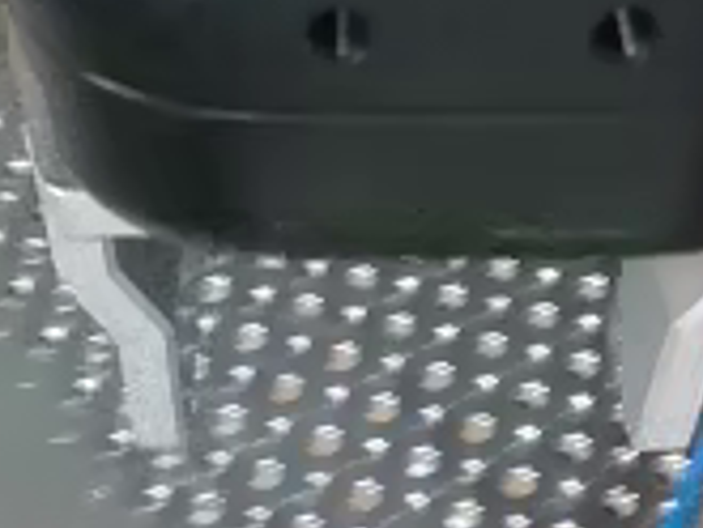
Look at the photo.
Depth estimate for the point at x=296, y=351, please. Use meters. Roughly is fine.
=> 0.39 meters
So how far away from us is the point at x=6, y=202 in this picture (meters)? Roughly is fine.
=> 0.41 meters
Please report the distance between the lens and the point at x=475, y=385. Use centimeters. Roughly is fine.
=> 38 centimeters
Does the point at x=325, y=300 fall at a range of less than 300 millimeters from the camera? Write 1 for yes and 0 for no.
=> 0
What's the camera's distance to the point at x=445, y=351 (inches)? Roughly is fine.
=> 15 inches
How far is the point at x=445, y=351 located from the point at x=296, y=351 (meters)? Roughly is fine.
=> 0.04 meters
